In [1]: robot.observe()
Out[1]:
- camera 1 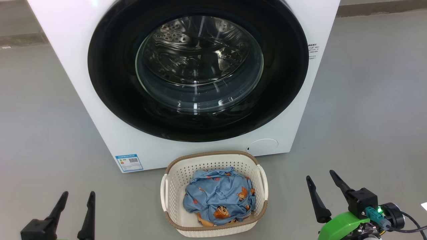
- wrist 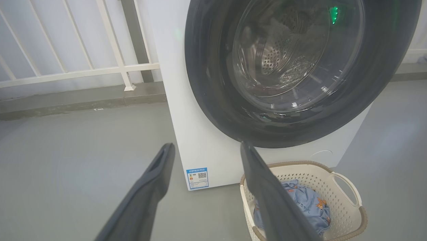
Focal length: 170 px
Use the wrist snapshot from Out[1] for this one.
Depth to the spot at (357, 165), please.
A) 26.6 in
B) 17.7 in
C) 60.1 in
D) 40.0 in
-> A
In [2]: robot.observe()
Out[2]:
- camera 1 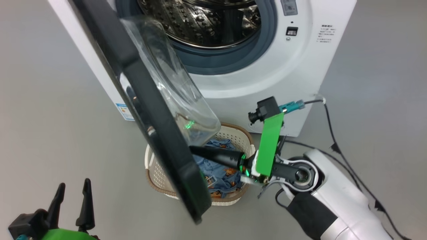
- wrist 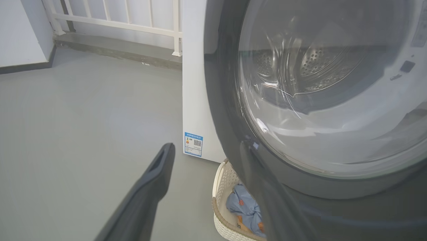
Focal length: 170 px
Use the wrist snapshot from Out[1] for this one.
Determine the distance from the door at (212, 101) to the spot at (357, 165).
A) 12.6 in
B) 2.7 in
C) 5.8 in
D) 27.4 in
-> D
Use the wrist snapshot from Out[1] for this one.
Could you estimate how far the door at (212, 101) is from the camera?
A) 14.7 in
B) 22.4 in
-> A
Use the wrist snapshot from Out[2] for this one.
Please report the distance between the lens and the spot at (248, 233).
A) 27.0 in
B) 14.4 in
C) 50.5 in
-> B
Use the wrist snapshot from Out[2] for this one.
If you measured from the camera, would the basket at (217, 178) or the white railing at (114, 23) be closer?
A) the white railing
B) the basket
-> B
